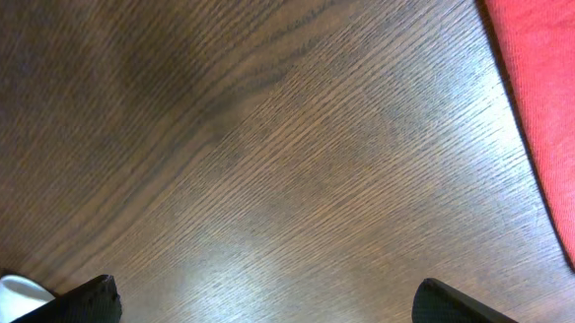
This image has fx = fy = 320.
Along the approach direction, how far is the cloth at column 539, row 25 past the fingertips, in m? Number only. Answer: 0.066
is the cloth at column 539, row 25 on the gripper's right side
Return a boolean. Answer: True
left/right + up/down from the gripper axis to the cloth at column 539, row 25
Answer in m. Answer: right 0.107, up 0.073
